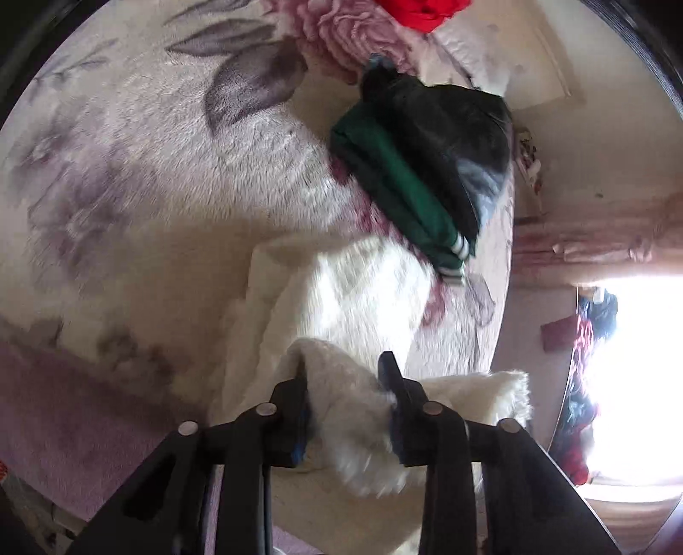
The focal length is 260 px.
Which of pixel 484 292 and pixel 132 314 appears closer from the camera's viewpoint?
pixel 132 314

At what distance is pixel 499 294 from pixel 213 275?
68.9 centimetres

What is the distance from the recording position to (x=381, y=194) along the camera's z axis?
0.327 meters

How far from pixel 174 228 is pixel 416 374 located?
388 mm

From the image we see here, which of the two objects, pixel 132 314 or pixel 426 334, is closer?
pixel 132 314

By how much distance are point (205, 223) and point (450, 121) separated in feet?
1.020

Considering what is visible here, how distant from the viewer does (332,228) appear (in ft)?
0.977

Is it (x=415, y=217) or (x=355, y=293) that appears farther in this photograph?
(x=415, y=217)

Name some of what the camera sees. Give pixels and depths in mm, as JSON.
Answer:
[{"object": "plush floral bedspread", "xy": [141, 141], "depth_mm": 159}, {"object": "white fleece garment", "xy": [354, 308], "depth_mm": 240}]

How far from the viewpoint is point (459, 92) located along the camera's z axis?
0.859 feet

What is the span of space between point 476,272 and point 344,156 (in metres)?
0.400

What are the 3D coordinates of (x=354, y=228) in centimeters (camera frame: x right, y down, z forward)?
(1.8, -7.1, 32.0)

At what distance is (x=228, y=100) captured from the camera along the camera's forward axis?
20.8cm

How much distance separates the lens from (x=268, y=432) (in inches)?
2.70

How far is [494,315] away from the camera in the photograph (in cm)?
59.8

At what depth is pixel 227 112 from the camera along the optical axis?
21.0cm

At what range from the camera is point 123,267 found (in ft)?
0.526

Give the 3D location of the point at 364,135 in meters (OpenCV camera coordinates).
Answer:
(0.029, -0.178, 0.272)
